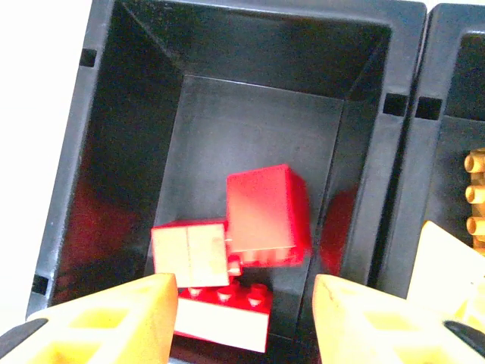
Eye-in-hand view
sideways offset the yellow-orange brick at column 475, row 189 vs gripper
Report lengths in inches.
Right 4.5 inches
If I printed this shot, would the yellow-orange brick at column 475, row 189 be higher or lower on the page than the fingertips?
Higher
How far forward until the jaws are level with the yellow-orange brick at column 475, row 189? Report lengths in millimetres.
Roughly 62 millimetres
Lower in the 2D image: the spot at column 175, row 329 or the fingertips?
The spot at column 175, row 329
